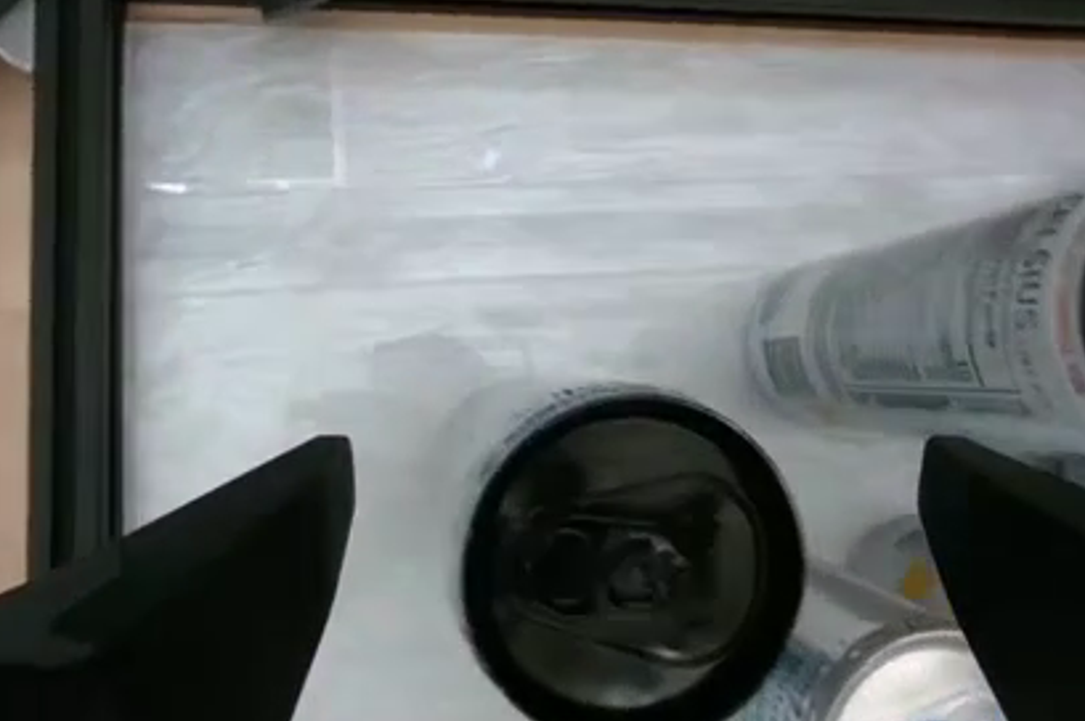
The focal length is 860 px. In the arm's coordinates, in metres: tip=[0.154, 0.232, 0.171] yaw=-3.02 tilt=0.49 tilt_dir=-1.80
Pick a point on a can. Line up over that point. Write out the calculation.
Can: at (630, 536)
Going straight down, the gripper lands at: (591, 461)
Error right in the picture: about 0.006 m
Error up in the picture: about -0.011 m
Picture right, in the arm's axes = (cos(yaw), sin(yaw)) = (cos(-3.02), sin(-3.02)) = (-0.993, -0.121)
Picture up, in the arm's axes = (-sin(yaw), cos(yaw)) = (0.121, -0.993)
Move = error right * picture right + error up * picture up = 0.006 * (-0.993, -0.121) + (-0.011) * (0.121, -0.993) = (-0.007, 0.010) m
Target = tip + move = (0.154, 0.232) + (-0.007, 0.010) = (0.147, 0.242) m
Length of the move = sqrt((-0.007)^2 + 0.010^2) = 0.012 m
Lined up to begin with (within 0.02 m)? 0.012 < 0.02, so yes
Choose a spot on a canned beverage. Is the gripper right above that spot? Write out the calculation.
Canned beverage: at (871, 714)
Going straight down, the gripper lands at: (591, 461)
Error right in the picture: about 0.057 m
Error up in the picture: about -0.048 m
Picture right, in the arm's axes = (cos(yaw), sin(yaw)) = (cos(-3.02), sin(-3.02)) = (-0.993, -0.121)
Picture up, in the arm's axes = (-sin(yaw), cos(yaw)) = (0.121, -0.993)
Move = error right * picture right + error up * picture up = 0.057 * (-0.993, -0.121) + (-0.048) * (0.121, -0.993) = (-0.062, 0.041) m
Target = tip + move = (0.154, 0.232) + (-0.062, 0.041) = (0.092, 0.273) m
Length of the move = sqrt((-0.062)^2 + 0.041^2) = 0.074 m
Lined up (within 0.02 m)? 0.074 >= 0.02, so no
